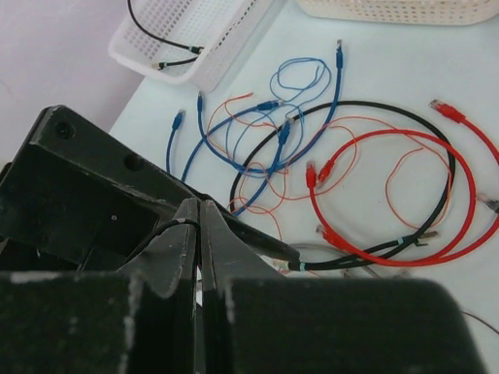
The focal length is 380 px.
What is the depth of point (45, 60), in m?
0.731
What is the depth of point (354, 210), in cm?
49.5
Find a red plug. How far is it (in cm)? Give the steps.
Location: (445, 109)
Endpoints: (432, 101), (462, 120)
Size in pixels = sqrt((462 - 432)^2 + (120 - 101)^2) = 36 px
True size ≈ 4.3 cm
Distance = focal length * true size / size in pixels = 380 * 4.3 / 36 = 45.4 cm
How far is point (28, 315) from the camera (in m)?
0.032
